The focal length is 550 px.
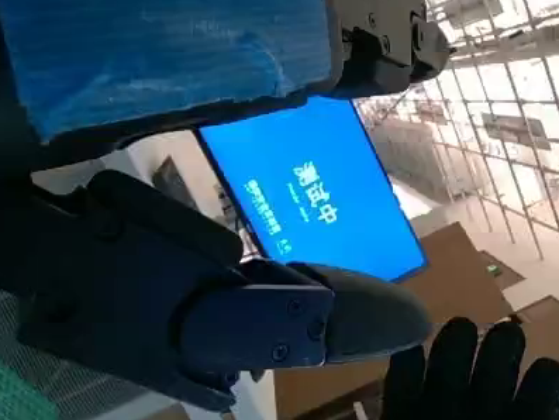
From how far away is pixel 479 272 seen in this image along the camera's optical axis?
358.2 cm

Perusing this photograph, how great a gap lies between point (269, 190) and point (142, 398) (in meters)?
0.624

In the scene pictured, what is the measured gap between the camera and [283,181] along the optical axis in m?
1.235

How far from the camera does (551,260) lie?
4.380 m

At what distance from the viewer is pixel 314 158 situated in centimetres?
122.6

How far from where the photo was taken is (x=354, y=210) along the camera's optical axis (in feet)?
4.099

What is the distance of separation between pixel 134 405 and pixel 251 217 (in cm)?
57.7

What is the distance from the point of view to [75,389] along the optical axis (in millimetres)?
1472

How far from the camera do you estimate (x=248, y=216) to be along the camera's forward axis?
1.253 meters

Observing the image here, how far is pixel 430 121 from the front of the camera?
213.37 inches

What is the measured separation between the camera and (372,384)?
3.425 metres

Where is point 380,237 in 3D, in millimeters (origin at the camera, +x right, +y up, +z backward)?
(235, -63, -1262)

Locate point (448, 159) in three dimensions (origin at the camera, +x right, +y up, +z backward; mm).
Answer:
(1695, 501, -5386)

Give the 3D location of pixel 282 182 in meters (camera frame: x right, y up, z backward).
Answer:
(0.009, 0.062, -1.236)
